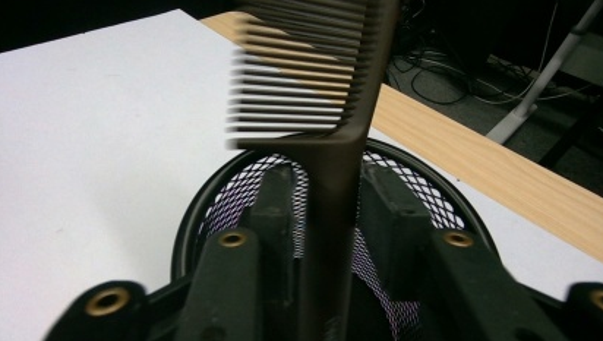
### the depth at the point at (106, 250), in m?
Around 0.186 meters.

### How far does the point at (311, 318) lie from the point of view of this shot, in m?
0.095 meters.

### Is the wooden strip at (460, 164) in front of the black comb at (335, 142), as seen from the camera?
no

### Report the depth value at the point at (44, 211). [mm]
Roughly 200 millimeters.

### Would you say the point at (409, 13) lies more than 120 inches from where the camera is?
no

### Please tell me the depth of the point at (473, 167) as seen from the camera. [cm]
The point at (473, 167) sits about 27.7 centimeters away.

